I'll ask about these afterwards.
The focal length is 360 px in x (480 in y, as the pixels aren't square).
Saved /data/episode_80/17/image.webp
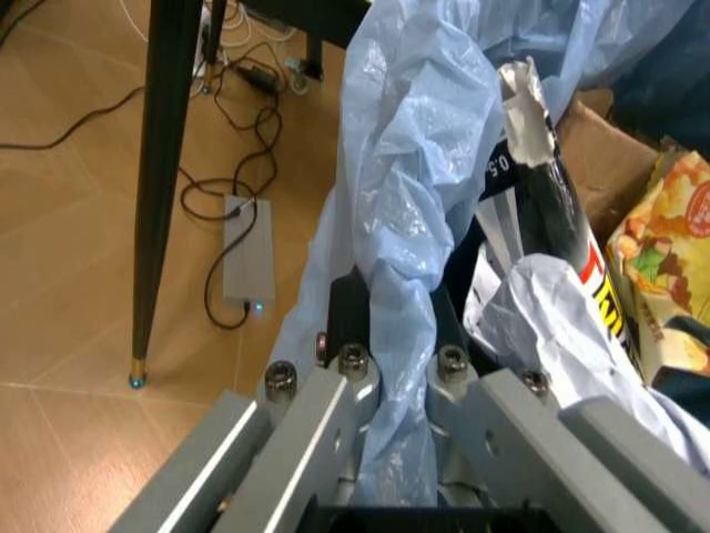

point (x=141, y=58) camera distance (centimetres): 118.3
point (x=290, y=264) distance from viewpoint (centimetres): 107.4
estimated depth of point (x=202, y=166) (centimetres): 110.3
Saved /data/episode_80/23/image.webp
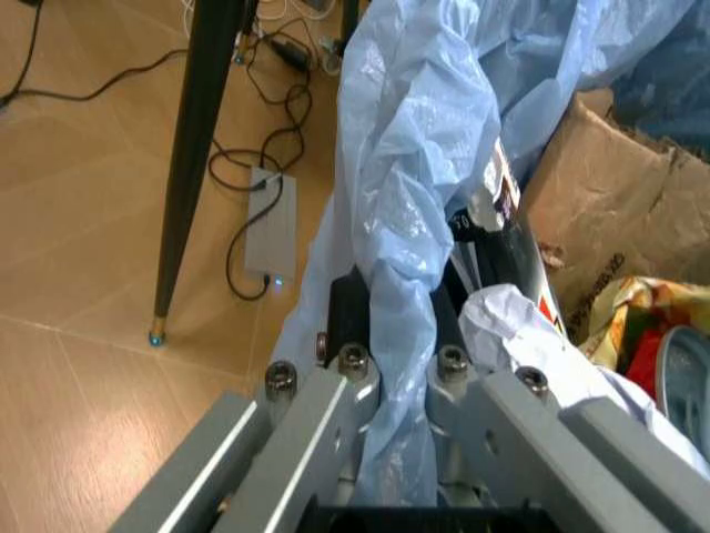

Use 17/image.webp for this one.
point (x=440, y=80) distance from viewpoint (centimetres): 10.1
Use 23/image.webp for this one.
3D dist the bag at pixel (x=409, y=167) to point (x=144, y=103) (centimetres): 116.7
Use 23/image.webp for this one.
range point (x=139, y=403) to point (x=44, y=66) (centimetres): 74.5
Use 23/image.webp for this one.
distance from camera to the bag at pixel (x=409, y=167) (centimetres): 8.9
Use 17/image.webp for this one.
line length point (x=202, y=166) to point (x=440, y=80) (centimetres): 113.1
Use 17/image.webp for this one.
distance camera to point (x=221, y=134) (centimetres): 118.0
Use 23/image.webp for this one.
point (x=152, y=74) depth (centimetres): 107.1
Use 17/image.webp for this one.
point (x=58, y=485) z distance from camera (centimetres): 67.4
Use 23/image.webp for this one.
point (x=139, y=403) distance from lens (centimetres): 74.8
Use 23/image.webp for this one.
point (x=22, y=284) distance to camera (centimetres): 75.0
